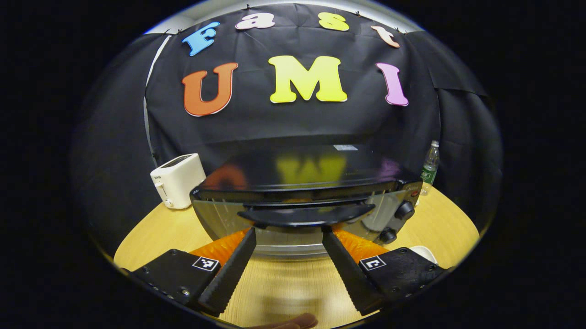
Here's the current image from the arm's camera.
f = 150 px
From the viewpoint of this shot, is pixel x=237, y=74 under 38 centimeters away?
no
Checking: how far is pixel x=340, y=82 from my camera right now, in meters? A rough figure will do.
0.52 meters.
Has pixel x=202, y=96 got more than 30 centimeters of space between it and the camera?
yes
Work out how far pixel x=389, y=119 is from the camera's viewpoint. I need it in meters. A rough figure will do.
Pixel x=389, y=119 sits about 0.56 meters away.
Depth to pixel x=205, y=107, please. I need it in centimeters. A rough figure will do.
The depth is 53 centimeters.
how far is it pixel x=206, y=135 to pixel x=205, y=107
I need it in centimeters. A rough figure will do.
Roughly 15 centimeters.
